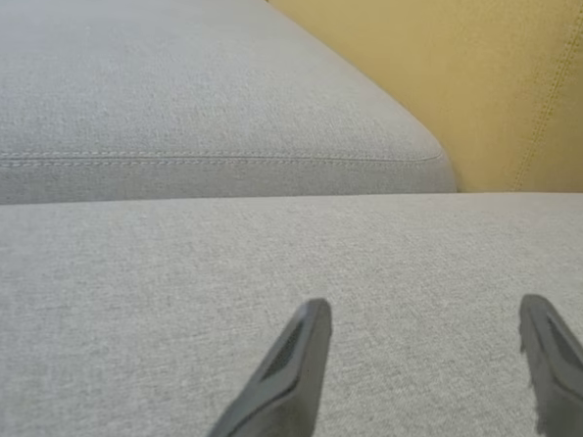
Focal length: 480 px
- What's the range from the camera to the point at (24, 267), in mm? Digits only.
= 223
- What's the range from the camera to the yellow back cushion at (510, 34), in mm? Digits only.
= 507
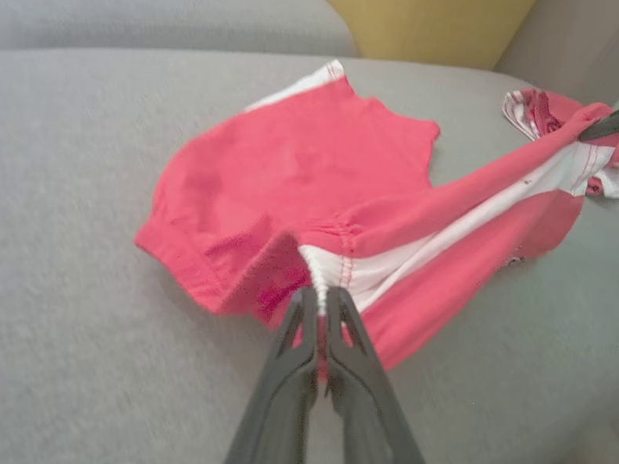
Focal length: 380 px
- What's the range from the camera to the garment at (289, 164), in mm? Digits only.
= 292
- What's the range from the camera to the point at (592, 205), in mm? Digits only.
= 422
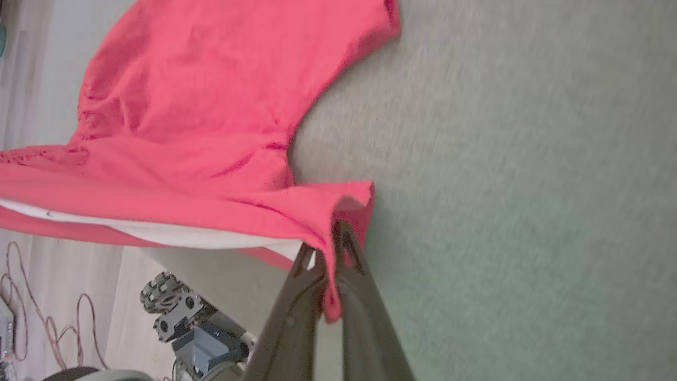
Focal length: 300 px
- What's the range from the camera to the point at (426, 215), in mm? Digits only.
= 176
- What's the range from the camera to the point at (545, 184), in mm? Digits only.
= 152
